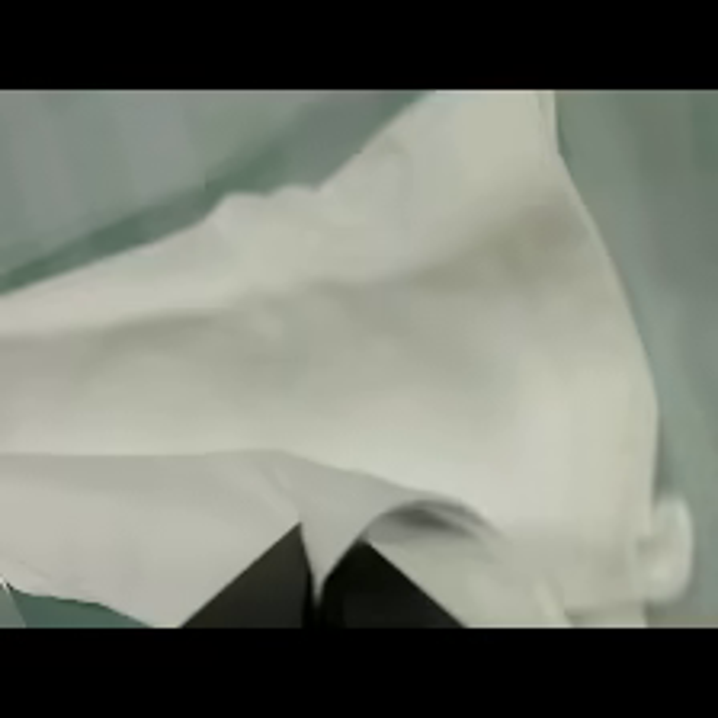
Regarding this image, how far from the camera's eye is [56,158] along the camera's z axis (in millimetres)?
317

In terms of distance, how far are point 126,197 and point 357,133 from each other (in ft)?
0.385

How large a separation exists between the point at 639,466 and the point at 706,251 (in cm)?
6.0

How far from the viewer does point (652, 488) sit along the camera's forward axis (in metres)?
0.199

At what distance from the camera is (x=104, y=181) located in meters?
0.303

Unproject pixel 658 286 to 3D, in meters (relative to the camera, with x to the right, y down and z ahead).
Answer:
(0.086, -0.028, 0.182)

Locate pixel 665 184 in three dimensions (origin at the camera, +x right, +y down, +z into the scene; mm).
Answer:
(83, -51, 174)

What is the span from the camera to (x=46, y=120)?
1.024 feet

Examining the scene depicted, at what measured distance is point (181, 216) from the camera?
0.280 meters

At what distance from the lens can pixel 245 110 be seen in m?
0.245

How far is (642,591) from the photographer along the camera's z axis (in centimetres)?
20.8

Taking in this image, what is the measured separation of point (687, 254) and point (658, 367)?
0.029 m

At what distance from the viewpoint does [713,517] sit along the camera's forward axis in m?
0.192

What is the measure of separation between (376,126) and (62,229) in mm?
174

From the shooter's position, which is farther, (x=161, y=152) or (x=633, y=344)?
(x=161, y=152)

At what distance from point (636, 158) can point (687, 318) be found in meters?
0.041

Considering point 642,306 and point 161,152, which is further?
point 161,152

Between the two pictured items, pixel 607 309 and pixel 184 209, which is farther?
pixel 184 209

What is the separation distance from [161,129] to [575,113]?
0.154 meters

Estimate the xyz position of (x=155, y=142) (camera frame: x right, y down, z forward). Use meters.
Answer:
(-0.059, -0.097, 0.277)

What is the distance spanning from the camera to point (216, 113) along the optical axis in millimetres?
253
